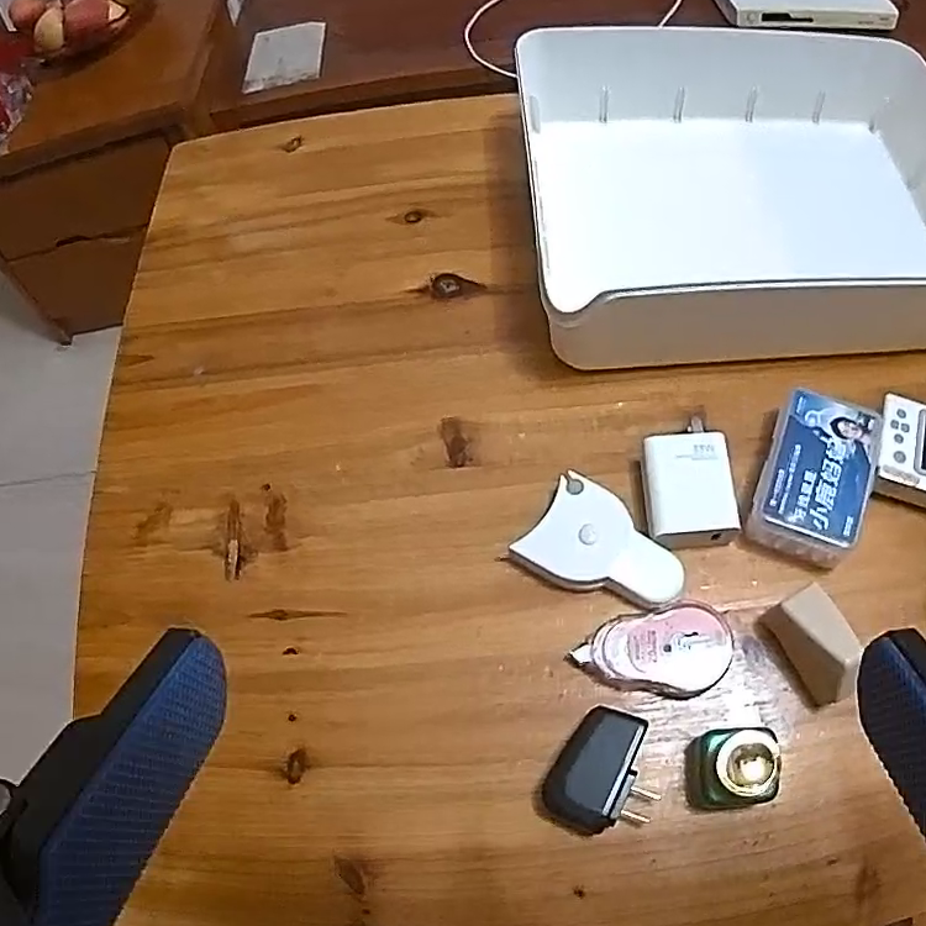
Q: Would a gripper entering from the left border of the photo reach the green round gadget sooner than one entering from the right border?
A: No.
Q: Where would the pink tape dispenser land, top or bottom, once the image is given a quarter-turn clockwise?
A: Bottom.
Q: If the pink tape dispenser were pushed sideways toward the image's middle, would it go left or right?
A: Left.
